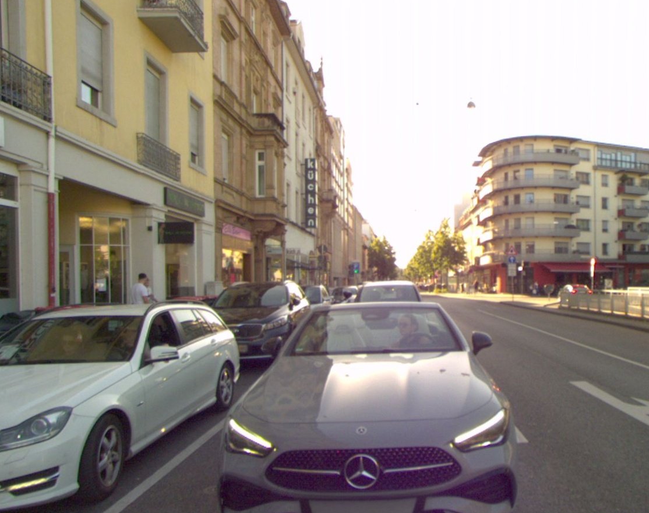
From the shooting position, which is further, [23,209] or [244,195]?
[244,195]

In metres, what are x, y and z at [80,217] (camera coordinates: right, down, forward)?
(-5.96, -0.93, 14.53)

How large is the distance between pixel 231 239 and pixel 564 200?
49631 mm

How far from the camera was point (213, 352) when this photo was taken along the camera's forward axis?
6749 millimetres

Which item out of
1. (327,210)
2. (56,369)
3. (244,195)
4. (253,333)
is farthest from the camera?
(327,210)

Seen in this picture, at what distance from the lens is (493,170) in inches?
2518

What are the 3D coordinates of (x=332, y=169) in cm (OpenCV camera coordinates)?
(122, -832, 5235)

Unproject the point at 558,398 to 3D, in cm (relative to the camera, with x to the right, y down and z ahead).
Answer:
(331, 199, 695)

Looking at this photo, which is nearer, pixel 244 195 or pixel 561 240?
pixel 244 195

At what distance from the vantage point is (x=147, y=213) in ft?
50.1

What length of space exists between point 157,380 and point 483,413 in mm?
3183

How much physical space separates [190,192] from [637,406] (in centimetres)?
1444

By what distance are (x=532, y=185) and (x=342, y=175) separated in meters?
22.3

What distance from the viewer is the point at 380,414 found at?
3166 millimetres

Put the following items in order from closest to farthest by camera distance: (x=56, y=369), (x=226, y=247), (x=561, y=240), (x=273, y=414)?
(x=273, y=414) < (x=56, y=369) < (x=226, y=247) < (x=561, y=240)

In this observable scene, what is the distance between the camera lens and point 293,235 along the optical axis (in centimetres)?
3380

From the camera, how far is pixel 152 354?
593 cm

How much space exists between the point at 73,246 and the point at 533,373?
11.7m

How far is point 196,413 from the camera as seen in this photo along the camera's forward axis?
5.96 metres

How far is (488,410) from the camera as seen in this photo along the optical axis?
3352 millimetres

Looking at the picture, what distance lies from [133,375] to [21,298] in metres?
6.75

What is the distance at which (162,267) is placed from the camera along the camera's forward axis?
15.9 m

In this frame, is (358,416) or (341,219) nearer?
(358,416)
